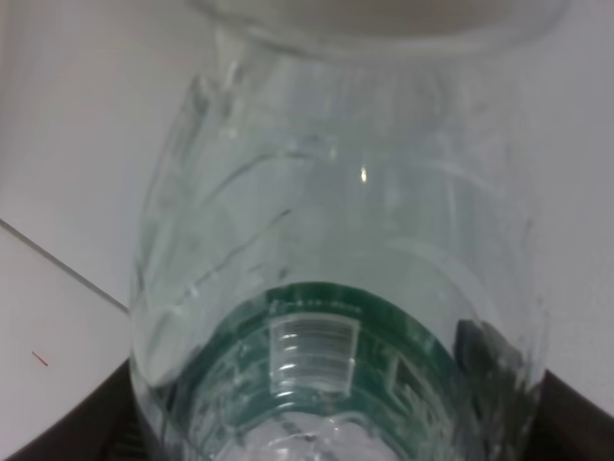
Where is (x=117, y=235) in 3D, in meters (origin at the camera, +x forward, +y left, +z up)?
(0.284, 0.093, -0.002)

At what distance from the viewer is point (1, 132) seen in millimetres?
241

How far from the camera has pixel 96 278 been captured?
29.7 centimetres

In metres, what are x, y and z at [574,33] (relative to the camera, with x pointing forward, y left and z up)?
(0.208, -0.094, 0.070)

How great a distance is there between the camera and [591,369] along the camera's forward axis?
0.254 m

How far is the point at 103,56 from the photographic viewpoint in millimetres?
240

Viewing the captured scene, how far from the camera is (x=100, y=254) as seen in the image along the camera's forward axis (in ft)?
0.949

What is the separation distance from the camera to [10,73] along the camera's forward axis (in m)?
0.233

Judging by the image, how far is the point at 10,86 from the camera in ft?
0.771

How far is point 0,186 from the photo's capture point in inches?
9.77

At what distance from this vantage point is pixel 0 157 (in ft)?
0.799
